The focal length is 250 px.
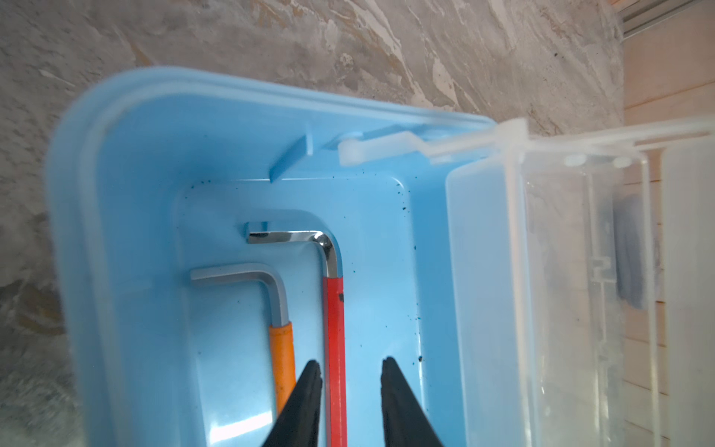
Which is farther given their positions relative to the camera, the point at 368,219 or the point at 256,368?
the point at 368,219

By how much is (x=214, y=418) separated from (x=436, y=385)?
0.137 metres

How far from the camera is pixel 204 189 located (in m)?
0.117

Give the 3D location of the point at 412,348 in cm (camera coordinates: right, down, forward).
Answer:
(4.4, 7.7, 17.7)

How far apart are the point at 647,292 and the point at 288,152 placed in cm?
52.6

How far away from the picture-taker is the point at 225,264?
12.1 cm

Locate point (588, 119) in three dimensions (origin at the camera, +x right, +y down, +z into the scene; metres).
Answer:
(0.317, -0.139, 0.333)

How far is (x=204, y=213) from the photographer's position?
0.117m

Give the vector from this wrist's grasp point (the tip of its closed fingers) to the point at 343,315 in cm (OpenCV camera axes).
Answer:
(-0.3, -0.5, 5.1)

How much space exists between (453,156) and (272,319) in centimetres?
11.0

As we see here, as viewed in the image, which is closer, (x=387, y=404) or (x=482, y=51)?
(x=387, y=404)

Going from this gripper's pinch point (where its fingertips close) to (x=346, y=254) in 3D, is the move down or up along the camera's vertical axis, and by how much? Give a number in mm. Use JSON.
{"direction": "up", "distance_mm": 37}

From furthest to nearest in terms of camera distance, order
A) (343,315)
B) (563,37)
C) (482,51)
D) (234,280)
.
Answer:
(563,37), (482,51), (343,315), (234,280)

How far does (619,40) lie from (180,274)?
0.644m

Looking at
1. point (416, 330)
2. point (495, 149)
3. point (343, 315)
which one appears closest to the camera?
point (495, 149)

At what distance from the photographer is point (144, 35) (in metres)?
0.109

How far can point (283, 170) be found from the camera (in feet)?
0.365

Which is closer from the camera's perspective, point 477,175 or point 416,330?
point 477,175

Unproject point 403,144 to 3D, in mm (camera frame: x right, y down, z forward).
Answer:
(18, -28, 86)

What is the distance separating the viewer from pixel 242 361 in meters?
0.124

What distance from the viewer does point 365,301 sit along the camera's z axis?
158 mm

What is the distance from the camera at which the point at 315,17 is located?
0.147 m

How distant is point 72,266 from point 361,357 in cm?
14.1

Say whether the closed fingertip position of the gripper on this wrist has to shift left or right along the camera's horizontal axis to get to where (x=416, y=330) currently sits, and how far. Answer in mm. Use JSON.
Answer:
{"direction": "right", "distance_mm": 48}

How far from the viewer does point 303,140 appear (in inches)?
3.37

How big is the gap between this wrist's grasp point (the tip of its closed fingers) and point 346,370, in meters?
0.063

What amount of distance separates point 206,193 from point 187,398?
0.085m
